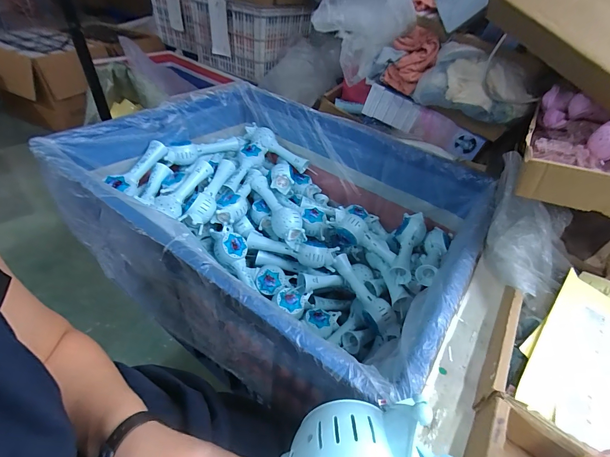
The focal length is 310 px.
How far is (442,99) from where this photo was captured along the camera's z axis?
2.383ft

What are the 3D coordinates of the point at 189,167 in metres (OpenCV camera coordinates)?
(-0.319, -0.167, 0.855)

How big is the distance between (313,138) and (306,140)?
0.097 ft

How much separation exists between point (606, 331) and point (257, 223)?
690mm

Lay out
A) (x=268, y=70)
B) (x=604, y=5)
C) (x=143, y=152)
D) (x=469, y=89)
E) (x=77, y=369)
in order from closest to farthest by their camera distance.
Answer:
(x=77, y=369) → (x=604, y=5) → (x=469, y=89) → (x=143, y=152) → (x=268, y=70)

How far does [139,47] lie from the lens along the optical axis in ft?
6.216

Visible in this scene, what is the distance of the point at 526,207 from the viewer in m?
0.489

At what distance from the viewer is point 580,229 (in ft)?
1.611

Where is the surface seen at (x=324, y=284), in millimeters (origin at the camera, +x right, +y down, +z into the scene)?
(49, 139, 768)

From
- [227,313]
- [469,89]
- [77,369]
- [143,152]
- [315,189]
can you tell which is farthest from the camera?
[315,189]

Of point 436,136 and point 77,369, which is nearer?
point 77,369

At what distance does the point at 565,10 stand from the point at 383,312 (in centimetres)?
65.9

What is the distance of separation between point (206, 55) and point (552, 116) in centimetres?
186.5

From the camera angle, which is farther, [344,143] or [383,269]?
[344,143]

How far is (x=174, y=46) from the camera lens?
2.194m

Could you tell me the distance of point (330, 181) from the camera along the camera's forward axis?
97.9cm

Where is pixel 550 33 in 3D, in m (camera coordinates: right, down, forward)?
(0.464, -0.368, 0.584)

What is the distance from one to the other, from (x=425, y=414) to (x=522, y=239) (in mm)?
391

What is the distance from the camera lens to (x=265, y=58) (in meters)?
1.773

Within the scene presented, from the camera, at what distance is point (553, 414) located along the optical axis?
12.88 inches

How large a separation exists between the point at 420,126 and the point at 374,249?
0.367 m

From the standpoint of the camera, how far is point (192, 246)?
47.0 centimetres

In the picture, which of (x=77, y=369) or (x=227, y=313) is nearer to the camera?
(x=77, y=369)
